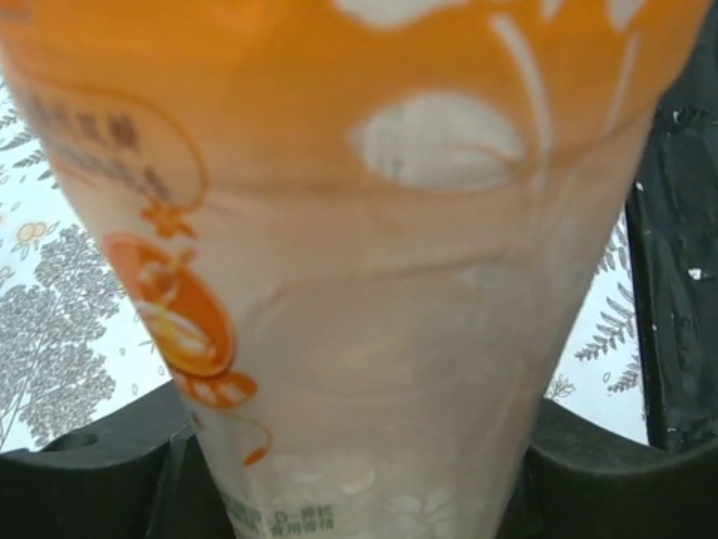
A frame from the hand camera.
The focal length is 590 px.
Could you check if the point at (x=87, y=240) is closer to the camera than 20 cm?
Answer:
no
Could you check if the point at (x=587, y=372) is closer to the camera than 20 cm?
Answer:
no
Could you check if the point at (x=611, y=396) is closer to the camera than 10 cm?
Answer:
no
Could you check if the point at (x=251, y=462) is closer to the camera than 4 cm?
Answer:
no
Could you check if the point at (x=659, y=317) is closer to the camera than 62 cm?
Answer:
yes
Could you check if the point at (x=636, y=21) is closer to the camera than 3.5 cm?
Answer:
no
